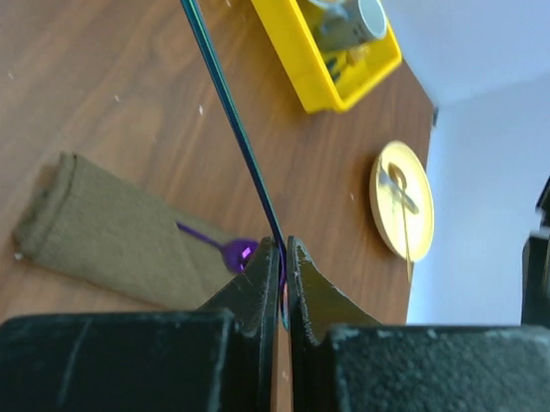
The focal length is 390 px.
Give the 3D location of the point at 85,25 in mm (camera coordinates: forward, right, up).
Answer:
(337, -163, 155)

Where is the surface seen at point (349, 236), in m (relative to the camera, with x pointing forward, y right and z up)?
(0.564, 0.108, -0.044)

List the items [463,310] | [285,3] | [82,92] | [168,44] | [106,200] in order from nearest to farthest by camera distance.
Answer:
1. [106,200]
2. [82,92]
3. [168,44]
4. [285,3]
5. [463,310]

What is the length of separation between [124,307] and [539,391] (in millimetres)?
334

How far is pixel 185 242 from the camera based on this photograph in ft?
1.15

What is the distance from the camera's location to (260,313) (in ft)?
0.27

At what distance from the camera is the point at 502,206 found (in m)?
0.68

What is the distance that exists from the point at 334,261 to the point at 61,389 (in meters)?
0.51

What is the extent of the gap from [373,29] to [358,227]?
280 millimetres

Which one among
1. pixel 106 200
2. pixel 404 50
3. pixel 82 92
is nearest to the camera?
pixel 106 200

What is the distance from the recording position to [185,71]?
40.4 cm

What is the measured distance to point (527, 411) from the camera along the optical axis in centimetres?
2.9

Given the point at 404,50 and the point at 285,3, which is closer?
the point at 285,3

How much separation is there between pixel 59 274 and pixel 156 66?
210 millimetres

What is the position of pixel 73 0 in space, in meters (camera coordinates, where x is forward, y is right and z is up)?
(0.332, -0.171, 0.175)

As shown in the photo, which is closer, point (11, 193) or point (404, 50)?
point (11, 193)

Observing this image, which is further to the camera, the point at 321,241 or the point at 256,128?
the point at 321,241

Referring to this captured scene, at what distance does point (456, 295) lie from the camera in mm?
646

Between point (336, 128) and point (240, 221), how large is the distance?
0.25 m

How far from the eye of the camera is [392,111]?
2.385 feet

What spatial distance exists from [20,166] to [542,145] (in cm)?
78.3

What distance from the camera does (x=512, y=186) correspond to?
68.4cm

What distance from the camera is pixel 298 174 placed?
1.659 ft
